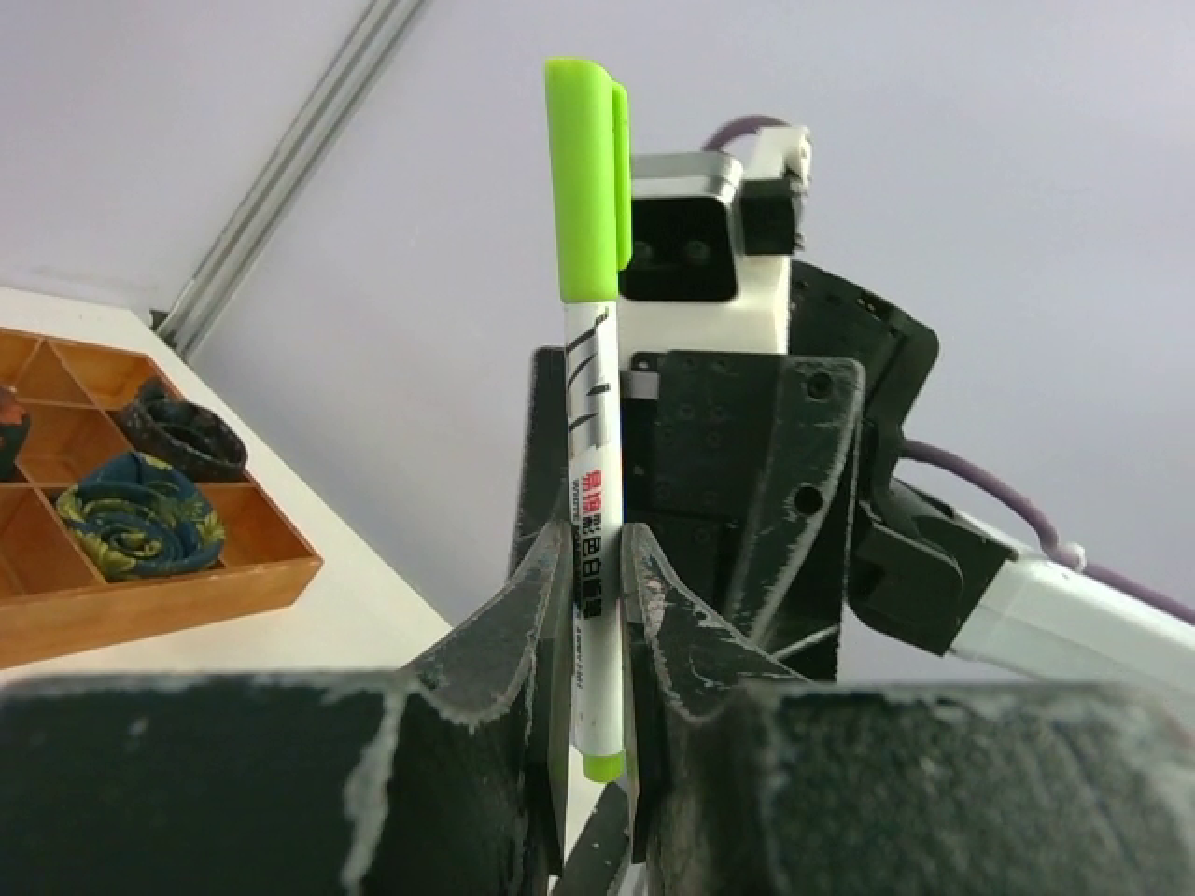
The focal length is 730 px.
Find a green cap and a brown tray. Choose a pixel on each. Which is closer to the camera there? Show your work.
Green cap: pixel (587, 101), depth ≈ 12.4 cm
Brown tray: pixel (60, 607), depth ≈ 37.1 cm
Compare the depths: 12.4 < 37.1
Closer to the camera: green cap
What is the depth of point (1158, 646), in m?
0.33
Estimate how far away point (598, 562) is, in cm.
13.9
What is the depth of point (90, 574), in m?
0.40
